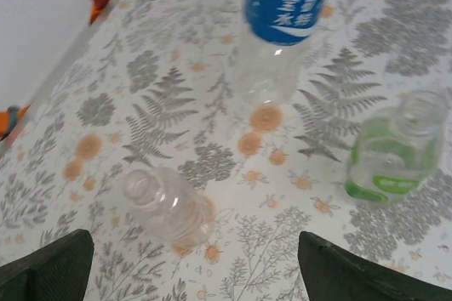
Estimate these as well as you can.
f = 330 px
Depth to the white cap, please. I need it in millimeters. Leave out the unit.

264

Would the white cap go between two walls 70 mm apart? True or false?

True

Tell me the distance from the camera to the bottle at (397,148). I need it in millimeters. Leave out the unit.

246

